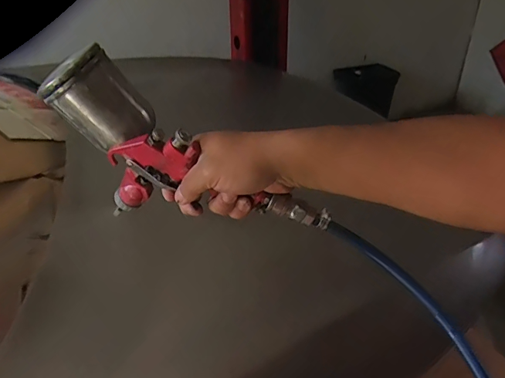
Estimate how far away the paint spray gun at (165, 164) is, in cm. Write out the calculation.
Endpoints: (79, 50), (324, 230)
Actual size ≈ 31.5 cm
Size in pixels = √((324 − 79)² + (230 − 50)²) = 304 px
Focal length ≈ 430 px
Distance = focal length × actual size / size in pixels = 430 × 31.5 / 304 = 44.6 cm
